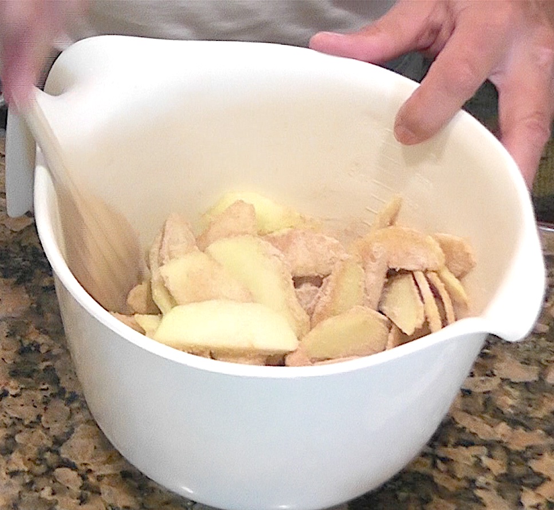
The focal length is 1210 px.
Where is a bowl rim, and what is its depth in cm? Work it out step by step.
Pixel: (247, 368)
Edges: (61, 283), (529, 217)
Size in the image = √((529 − 61)² + (283 − 217)²) = 473 px
Real size ≈ 21.4 cm
Depth = focal length × real size ÷ size in the image = 1210 × 21.4 ÷ 473 = 54.7 cm
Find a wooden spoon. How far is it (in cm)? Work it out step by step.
Pixel: (88, 222)
Edges: (35, 90), (128, 310)
Size in the image = √((128 − 35)² + (310 − 90)²) = 239 px
Real size ≈ 13.2 cm
Depth = focal length × real size ÷ size in the image = 1210 × 13.2 ÷ 239 = 66.8 cm
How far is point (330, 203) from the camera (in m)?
0.787
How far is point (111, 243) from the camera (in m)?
0.694
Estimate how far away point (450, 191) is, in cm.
70.8
